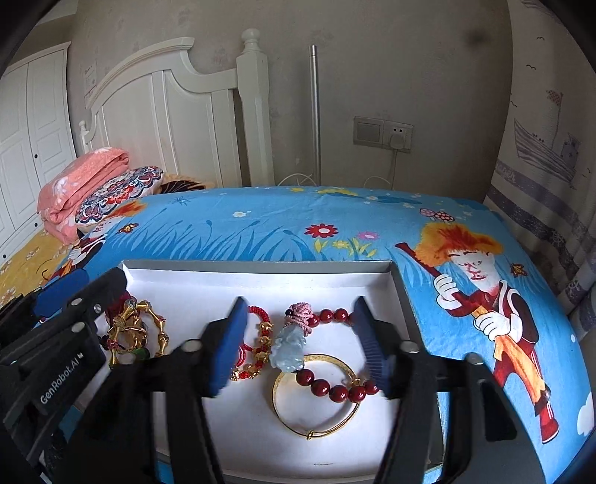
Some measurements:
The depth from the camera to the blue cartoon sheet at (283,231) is 30 cm.
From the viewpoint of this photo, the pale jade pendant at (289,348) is 14 cm away.
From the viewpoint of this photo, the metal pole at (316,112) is 53 cm away.
